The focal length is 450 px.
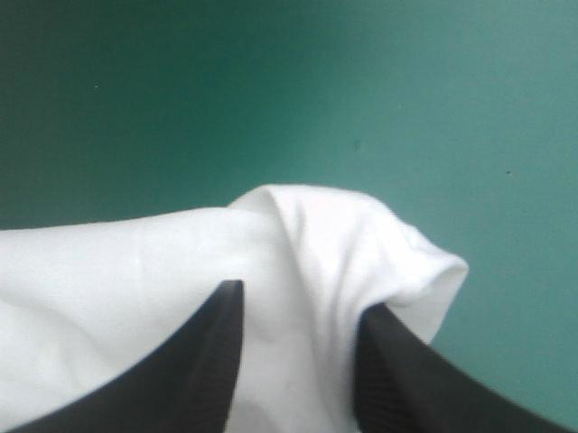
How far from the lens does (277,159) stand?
0.23 metres

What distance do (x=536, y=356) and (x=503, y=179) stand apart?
7.7 cm

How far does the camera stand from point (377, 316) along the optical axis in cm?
9.8

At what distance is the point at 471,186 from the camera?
209 millimetres

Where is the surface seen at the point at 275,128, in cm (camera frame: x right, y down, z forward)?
(-0.6, -3.5, 23.3)

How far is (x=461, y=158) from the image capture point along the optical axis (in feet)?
0.70

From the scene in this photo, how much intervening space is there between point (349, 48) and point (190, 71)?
0.294 feet

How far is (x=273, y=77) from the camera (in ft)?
0.80

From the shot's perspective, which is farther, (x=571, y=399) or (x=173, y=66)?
(x=173, y=66)

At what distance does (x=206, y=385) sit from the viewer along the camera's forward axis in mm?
77

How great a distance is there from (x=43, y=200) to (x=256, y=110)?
0.12 metres

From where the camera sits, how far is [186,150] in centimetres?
23.5

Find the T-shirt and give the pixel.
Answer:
(136, 271)

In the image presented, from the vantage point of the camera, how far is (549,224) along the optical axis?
0.20 meters

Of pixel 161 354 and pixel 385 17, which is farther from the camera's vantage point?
pixel 385 17

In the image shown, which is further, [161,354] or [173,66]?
[173,66]

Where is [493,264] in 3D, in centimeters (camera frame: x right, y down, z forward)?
(9.0, 3.0, 19.7)

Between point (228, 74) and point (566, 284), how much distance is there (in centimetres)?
19.2
